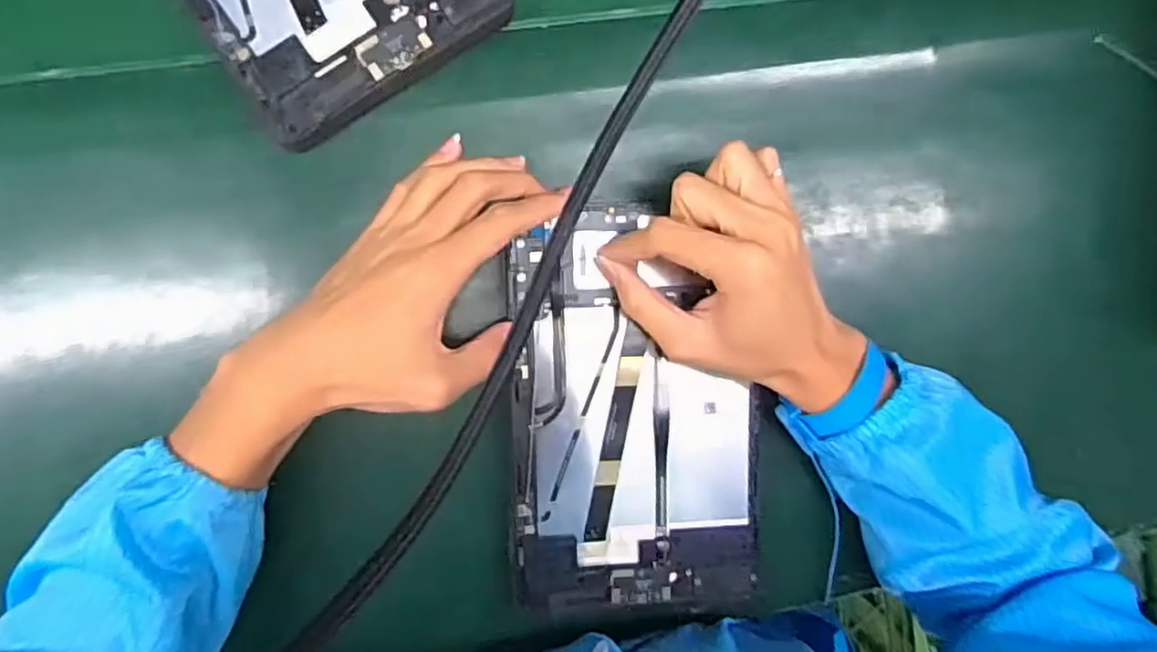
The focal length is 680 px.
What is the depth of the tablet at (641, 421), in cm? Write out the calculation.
Opposite edges: (633, 203), (633, 609)
True size: about 24.3 cm
Apparent size = 609 - 203 = 406 px
Depth = focal length * true size / apparent size = 680 * 24.3 / 406 = 40.7 cm
